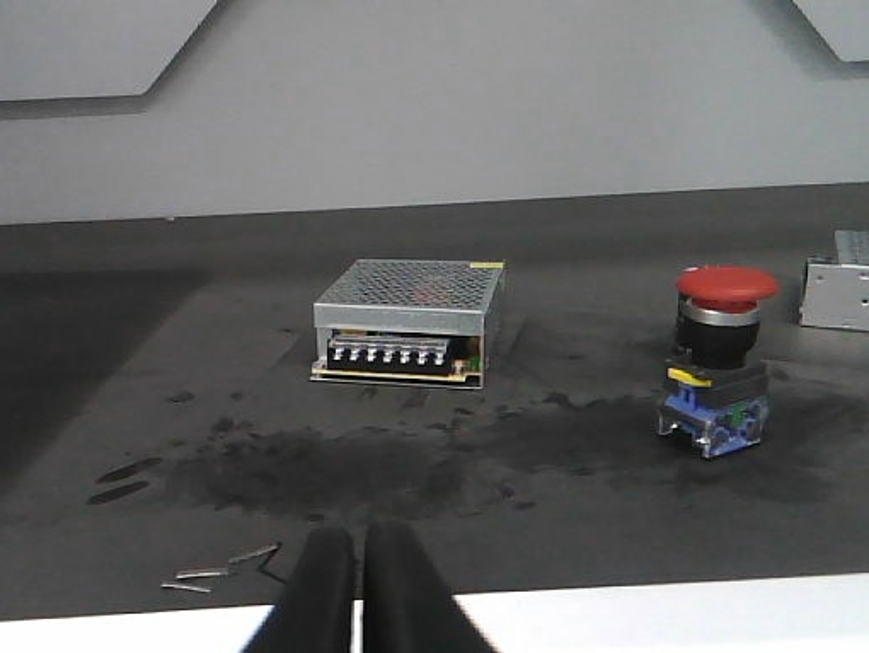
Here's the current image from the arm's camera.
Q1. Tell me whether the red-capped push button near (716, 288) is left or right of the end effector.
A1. Pretty sure it's right.

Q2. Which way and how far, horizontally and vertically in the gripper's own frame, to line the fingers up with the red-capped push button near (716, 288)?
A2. Shift 0.150 metres right and 0.024 metres down.

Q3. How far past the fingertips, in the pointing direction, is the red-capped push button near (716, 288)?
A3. That'd be 0.233 metres.

